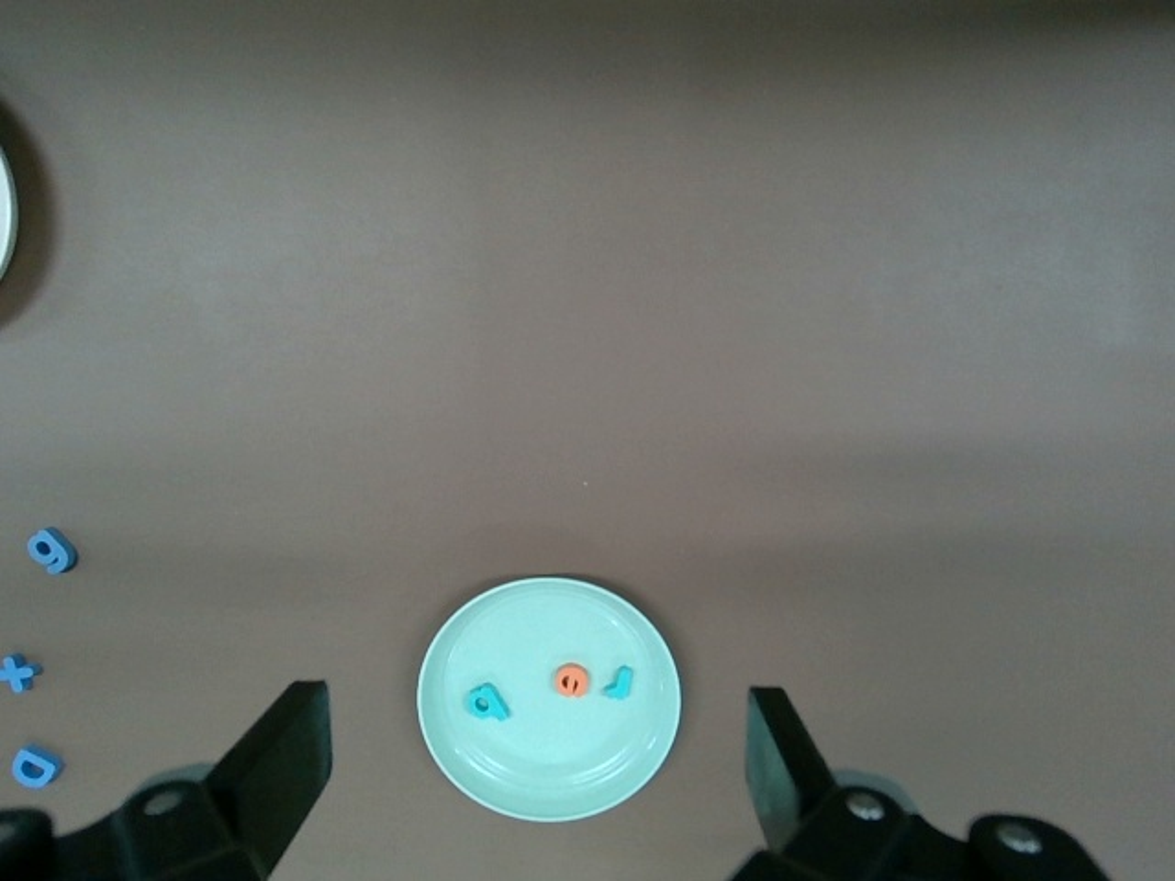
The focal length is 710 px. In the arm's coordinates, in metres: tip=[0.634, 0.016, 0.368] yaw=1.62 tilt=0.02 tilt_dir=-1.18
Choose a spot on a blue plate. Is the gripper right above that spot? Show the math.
Blue plate: pixel (544, 744)
Spot straight below the gripper: (580, 463)
Error right in the image ≈ -0.031 m
Error up in the image ≈ -0.225 m
Image right, in the arm's axes = (cos(yaw), sin(yaw)) = (cos(1.62), sin(1.62)) = (-0.049, 0.999)
Image up, in the arm's axes = (-sin(yaw), cos(yaw)) = (-0.999, -0.049)
Move = error right · image right + error up · image up = -0.031 · (-0.049, 0.999) + (-0.225) · (-0.999, -0.049) = (0.226, -0.020) m
Goal = tip + move = (0.634, 0.016) + (0.226, -0.020) = (0.860, -0.004) m
Distance to move = √(0.226² + (-0.020)²) = 0.227 m
Lined up (within 0.02 m)? 0.227 ≥ 0.02, so no
